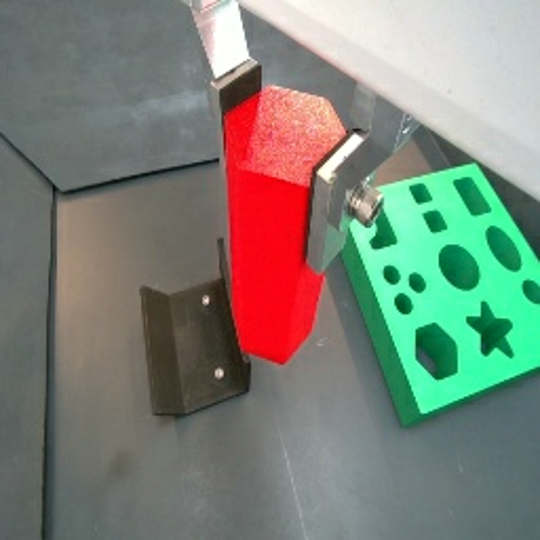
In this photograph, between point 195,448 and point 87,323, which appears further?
point 87,323

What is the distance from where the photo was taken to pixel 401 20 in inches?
2.51

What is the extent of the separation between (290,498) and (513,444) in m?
0.267

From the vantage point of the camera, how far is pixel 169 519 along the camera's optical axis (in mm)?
333

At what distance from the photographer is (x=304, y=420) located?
1.246ft

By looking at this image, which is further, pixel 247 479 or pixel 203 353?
pixel 203 353

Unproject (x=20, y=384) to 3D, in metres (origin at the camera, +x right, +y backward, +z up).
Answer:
(-0.262, -0.350, -0.093)

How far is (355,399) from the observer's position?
39.3 cm

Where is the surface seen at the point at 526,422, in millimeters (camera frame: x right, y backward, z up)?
(315, -392, -138)

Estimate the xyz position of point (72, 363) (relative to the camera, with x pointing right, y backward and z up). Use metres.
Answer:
(-0.230, -0.392, -0.085)

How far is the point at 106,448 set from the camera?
35.7 cm

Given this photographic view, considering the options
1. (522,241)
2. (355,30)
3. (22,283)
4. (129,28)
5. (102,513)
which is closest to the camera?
(355,30)

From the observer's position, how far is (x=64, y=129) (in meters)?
0.477

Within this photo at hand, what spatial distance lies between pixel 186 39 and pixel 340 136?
0.466 meters

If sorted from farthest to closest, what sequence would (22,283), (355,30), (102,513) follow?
(22,283), (102,513), (355,30)

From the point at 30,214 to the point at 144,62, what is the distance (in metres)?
0.229

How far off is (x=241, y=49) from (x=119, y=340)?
350 mm

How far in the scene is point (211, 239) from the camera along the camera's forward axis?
0.475 metres

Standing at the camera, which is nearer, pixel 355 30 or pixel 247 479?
pixel 355 30

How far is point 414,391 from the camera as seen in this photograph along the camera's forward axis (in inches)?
13.74

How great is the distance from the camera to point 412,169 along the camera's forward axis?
0.553 meters

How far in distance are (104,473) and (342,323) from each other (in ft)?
1.005

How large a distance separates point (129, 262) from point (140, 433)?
0.175 m
